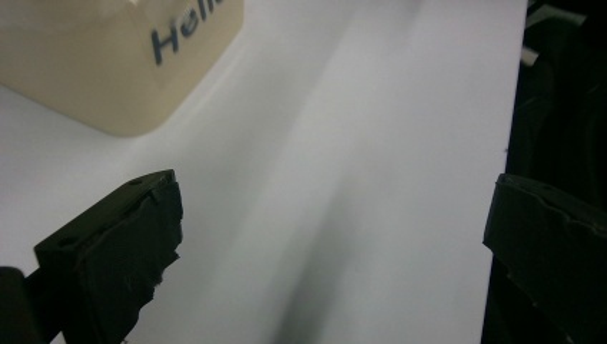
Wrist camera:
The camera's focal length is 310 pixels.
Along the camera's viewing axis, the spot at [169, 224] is 0.084 meters out.
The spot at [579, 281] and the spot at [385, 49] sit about 0.218 meters from each other.
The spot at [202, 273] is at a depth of 0.160 meters.
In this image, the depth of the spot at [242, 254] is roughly 0.167 meters.
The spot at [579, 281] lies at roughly 0.064 meters from the camera.
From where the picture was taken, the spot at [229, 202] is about 0.178 meters away.
